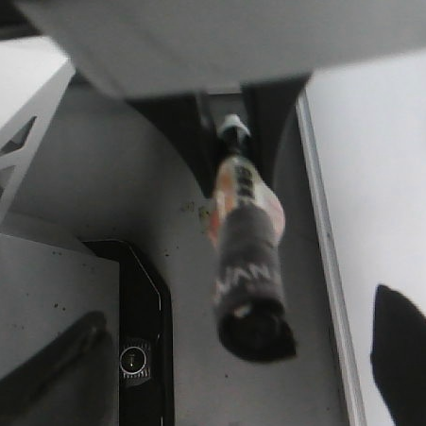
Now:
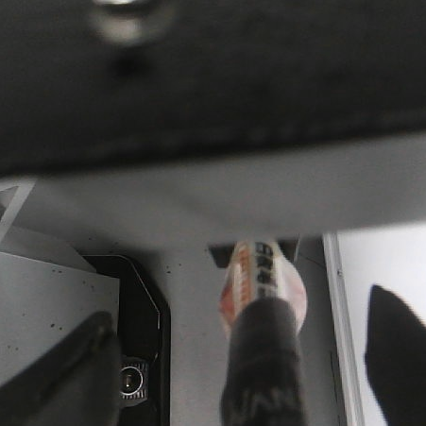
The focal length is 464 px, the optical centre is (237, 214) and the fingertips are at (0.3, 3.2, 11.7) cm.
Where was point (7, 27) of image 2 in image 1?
out of view
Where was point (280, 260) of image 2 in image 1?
[259, 184]
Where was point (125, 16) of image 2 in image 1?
out of view
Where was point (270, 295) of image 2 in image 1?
[249, 204]
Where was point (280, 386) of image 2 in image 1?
[256, 263]
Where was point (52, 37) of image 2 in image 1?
out of view
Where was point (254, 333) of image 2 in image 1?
[234, 230]
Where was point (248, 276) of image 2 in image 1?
[230, 192]
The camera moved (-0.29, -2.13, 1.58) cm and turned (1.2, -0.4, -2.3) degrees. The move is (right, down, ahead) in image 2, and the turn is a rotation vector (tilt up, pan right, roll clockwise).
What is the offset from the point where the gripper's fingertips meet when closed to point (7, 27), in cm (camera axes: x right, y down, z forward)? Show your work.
In image 1: out of view, so can't triangulate
Estimated depth ≈ 10.2 cm
Right of the camera = (x - centre x) × depth / focal length = (7 - 237) × 10.2 / 464 = -5.1 cm
Down from the camera = (y - centre y) × depth / focal length = (27 - 214) × 10.2 / 464 = -4.1 cm
From the fingertips = (right, down, depth) - fingertips = (-5.1, -4.1, 10.2) - (0.3, 3.2, 11.7) = (-5.4, -7.3, -1.5) cm
Between the fingers? no
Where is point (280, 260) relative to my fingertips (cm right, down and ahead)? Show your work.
In image 1: (259, 184)
Lens distortion: small
With the camera's turn undone = (259, 184) rotated by (-1.2, 0.4, 2.3) degrees = (263, 195)
Disparity in y = 195 - 260 = -65 px
Pixels from centre = 195 - 214 = -19 px
Depth = (focal length × move down - pixels from centre × move ahead) / disparity = (464 × (-2.13) - (-19) × 1.58) / (-65) = (-988.32 - (-30.02)) / (-65) = -958.3 / (-65) = 14.7 cm
Right of the camera = (x - centre x) × depth / focal length = (280 - 237) × 14.7 / 464 = 1.4 cm
Down from the camera = (y - centre y) × depth / focal length = (260 - 214) × 14.7 / 464 = 1.5 cm
From the fingertips = (right, down, depth) - fingertips = (1.4, 1.5, 14.7) - (0.3, 3.2, 11.7) = (1.1, -1.7, 3.0) cm
Between the fingers? no
